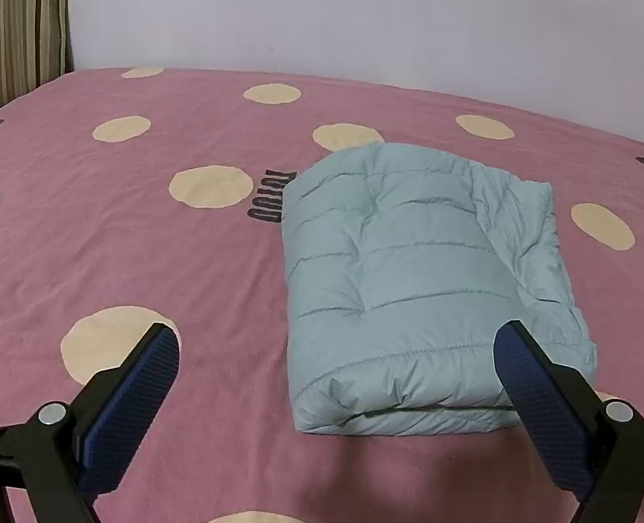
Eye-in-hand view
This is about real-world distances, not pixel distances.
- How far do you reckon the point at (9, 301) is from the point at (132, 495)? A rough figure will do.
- It's about 23 centimeters.
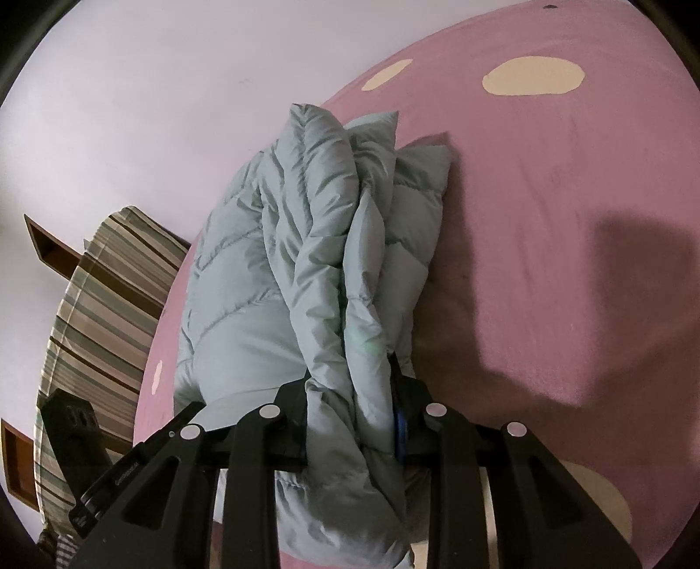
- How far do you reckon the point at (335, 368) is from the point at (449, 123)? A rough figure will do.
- It's about 22 centimeters.
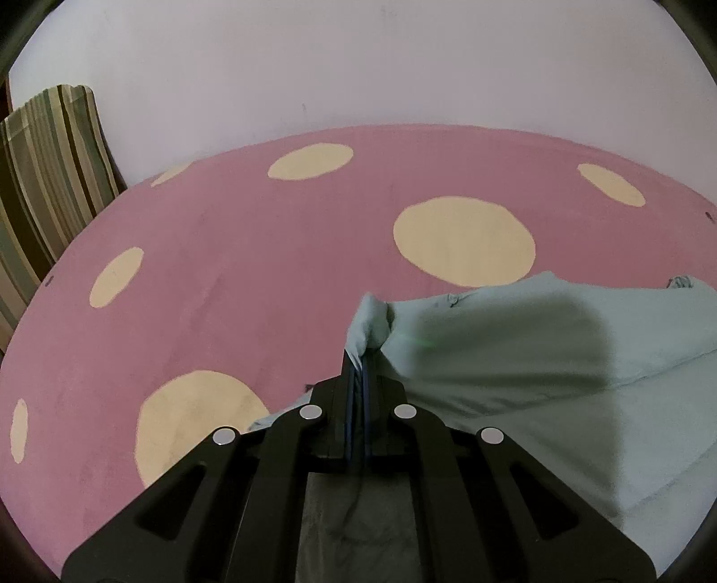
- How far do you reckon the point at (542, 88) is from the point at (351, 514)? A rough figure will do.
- It's about 56 centimeters.
